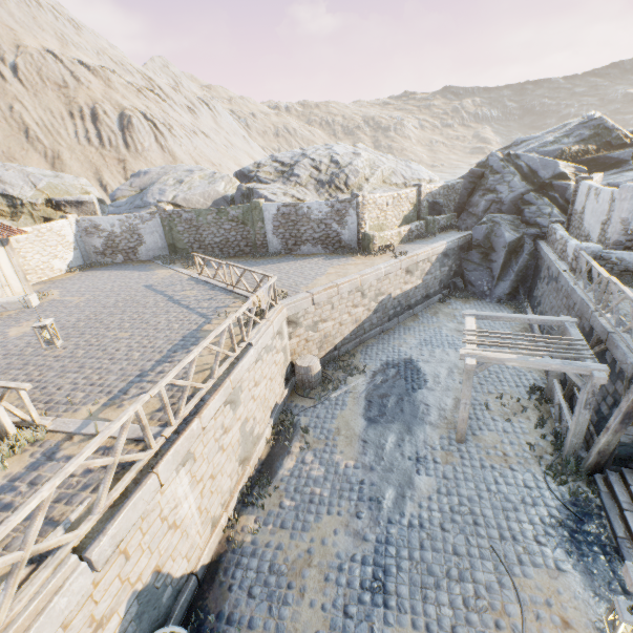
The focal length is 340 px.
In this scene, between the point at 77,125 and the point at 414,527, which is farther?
the point at 77,125

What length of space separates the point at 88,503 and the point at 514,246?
855 inches

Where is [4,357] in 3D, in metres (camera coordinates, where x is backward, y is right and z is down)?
(-10.70, -9.74, 1.28)

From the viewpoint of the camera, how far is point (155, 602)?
236 inches

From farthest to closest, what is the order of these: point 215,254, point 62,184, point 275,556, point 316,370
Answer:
point 62,184 > point 215,254 > point 316,370 > point 275,556

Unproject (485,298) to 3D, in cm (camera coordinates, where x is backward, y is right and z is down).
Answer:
(-1992, 1014, -107)

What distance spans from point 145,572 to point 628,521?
388 inches

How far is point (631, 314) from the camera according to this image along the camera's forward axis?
7.88 meters

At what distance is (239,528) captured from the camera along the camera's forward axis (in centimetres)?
820

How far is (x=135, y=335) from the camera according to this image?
1138 centimetres

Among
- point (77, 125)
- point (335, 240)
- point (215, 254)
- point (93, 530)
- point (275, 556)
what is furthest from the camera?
point (77, 125)

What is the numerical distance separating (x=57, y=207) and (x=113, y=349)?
17.7 meters

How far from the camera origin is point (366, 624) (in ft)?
20.4

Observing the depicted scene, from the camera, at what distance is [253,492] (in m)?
9.10

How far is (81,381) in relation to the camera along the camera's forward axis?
892cm

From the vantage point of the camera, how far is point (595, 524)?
24.5 feet

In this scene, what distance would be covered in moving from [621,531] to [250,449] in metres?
9.05

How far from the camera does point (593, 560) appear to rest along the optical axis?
680 cm

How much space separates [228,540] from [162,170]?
27.9 m

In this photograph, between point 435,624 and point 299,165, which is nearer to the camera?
point 435,624

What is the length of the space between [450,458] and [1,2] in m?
85.8

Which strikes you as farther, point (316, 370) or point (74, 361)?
point (316, 370)

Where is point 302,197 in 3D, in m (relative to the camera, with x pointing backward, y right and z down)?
(-23.17, -0.91, -8.12)
